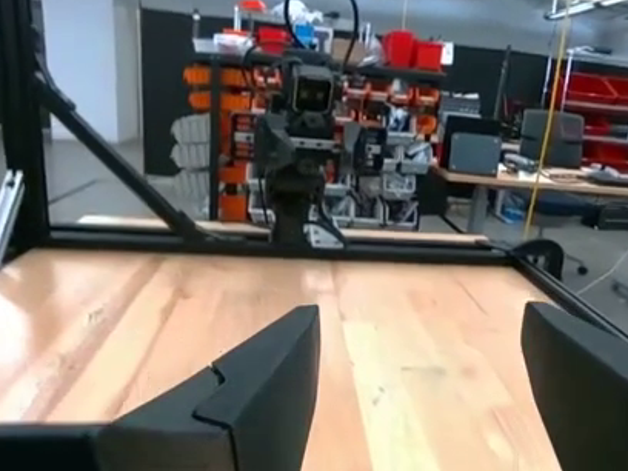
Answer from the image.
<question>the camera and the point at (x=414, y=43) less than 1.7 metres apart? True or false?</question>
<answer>False.</answer>
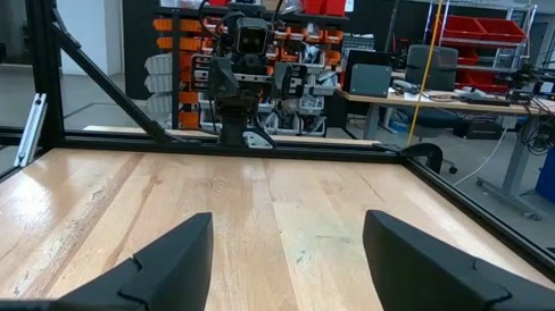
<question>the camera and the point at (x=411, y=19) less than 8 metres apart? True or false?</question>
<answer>True.</answer>
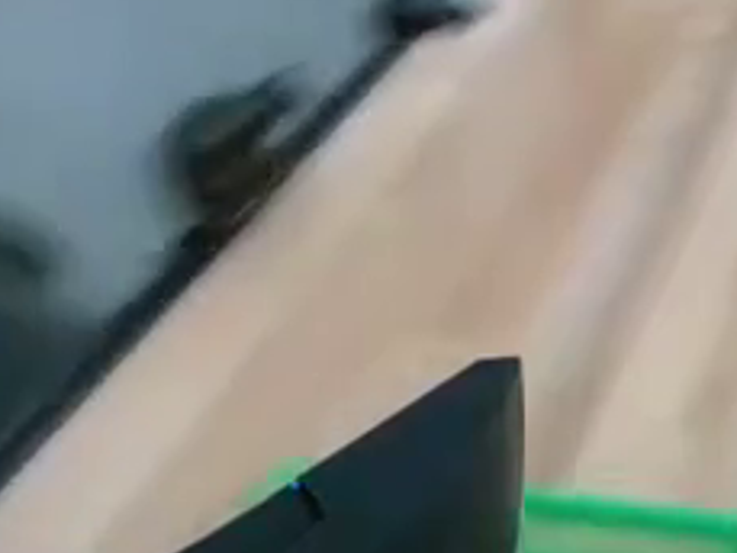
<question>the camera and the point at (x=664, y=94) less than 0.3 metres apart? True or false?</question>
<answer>False.</answer>
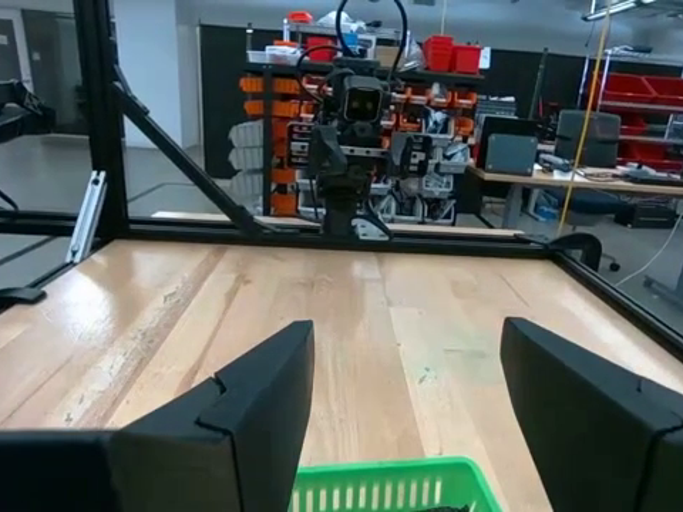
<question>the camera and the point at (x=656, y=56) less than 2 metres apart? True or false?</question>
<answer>False.</answer>
